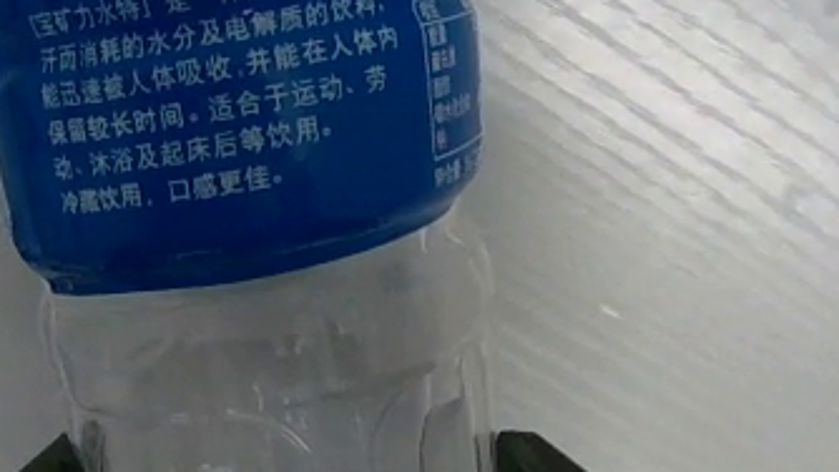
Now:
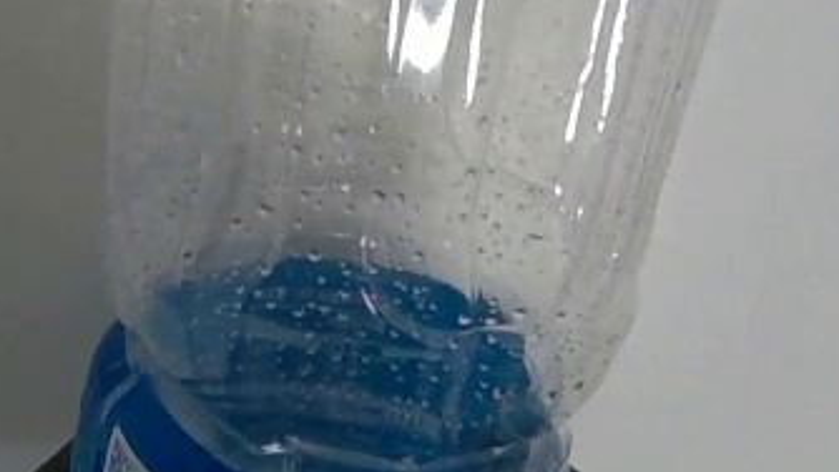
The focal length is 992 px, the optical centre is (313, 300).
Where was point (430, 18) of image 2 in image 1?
out of view
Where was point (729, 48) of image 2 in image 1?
out of view
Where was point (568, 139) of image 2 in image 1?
out of view
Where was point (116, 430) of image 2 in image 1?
moved
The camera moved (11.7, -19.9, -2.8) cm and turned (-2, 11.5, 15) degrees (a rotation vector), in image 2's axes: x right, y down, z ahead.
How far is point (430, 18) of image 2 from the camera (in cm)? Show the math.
Same point in image 1: out of view, so can't triangulate
Estimated depth ≈ 14.0 cm
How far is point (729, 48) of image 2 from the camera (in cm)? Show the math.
Same point in image 1: out of view, so can't triangulate
Estimated depth ≈ 16.5 cm
